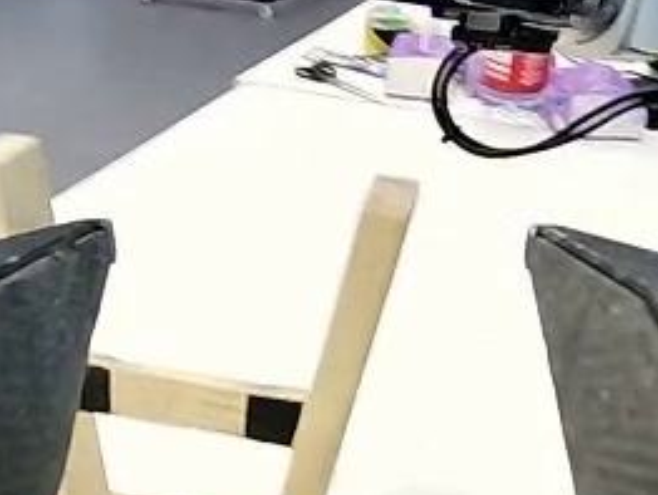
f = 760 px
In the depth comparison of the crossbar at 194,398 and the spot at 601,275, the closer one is the spot at 601,275.
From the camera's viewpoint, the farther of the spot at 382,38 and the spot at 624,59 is the spot at 382,38.
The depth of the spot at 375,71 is 100.0 cm.
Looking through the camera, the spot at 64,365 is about 8.7 cm away.
